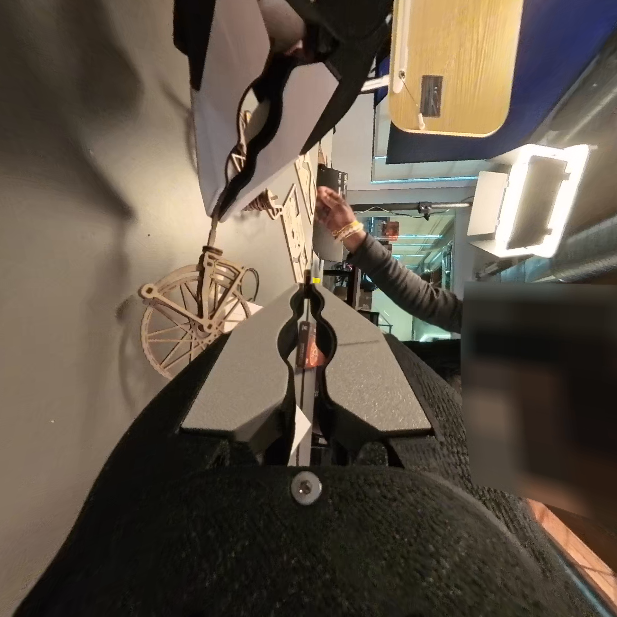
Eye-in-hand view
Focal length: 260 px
Relative to the camera, pixel (483,163) sits at a depth of 4.4 m.
The wheel assembly @ (193,317) and pixel (424,181) are 5.8 m apart.
Given pixel (414,67) and the wheel assembly @ (193,317), the farther one from the lens is pixel (414,67).
From pixel (280,227) to pixel (368,144) it is 4.6 m.
The range from the camera to pixel (368,144) is 4.1 m.
Of pixel (543,129) and pixel (424,181), the more remote from the camera is pixel (424,181).
